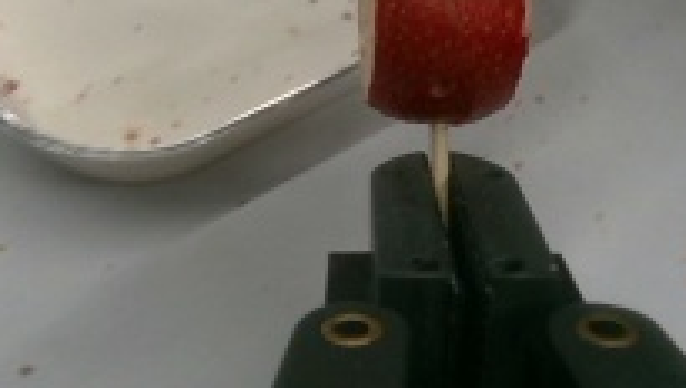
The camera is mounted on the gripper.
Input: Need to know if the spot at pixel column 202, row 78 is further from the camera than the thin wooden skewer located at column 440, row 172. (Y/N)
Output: Y
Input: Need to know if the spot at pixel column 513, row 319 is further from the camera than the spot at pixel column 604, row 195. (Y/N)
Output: N
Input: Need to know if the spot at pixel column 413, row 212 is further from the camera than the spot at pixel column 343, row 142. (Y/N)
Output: N
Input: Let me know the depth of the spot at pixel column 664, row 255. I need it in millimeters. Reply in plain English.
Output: The camera is separated from the spot at pixel column 664, row 255 by 151 millimetres.
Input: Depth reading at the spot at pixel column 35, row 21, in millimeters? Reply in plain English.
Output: The spot at pixel column 35, row 21 is at a depth of 155 millimetres.
